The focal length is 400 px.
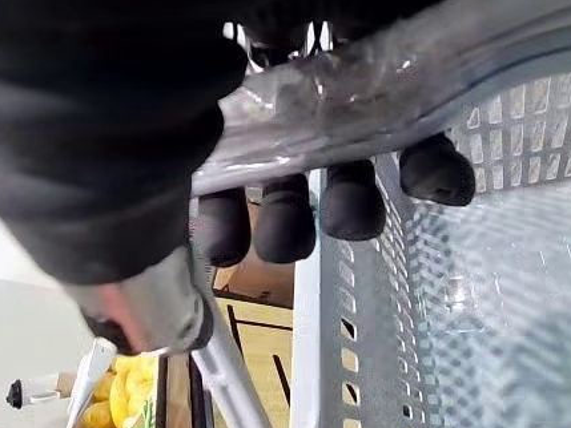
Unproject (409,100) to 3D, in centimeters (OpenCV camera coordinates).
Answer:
(2.7, -2.5, 8.9)

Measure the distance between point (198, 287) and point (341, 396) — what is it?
0.120 meters

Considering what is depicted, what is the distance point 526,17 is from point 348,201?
6.2 centimetres

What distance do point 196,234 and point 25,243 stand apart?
0.059 meters

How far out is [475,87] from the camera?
8.5 centimetres

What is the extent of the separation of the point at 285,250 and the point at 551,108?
238mm

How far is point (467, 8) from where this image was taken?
77mm

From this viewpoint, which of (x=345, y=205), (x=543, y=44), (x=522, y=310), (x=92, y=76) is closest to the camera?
(x=92, y=76)

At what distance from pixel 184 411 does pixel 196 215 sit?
0.715 meters

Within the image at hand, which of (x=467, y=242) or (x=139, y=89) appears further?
(x=467, y=242)

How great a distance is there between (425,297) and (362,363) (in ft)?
0.415

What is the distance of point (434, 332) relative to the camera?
0.299 m

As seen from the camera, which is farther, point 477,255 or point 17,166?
point 477,255

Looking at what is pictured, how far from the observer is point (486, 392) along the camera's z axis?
27.3cm

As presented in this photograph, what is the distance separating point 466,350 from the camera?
0.287m

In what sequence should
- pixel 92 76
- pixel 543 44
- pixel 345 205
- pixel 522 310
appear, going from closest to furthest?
pixel 92 76
pixel 543 44
pixel 345 205
pixel 522 310

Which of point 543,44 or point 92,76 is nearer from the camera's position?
point 92,76

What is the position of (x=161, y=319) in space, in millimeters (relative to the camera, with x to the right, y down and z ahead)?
(-25, 21, 81)

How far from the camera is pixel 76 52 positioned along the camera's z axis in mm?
44

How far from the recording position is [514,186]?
0.314 meters

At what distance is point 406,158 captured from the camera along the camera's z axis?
4.44 inches

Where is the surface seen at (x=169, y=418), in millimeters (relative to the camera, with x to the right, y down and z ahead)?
(-199, 351, 701)

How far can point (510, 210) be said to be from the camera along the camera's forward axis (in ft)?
1.029
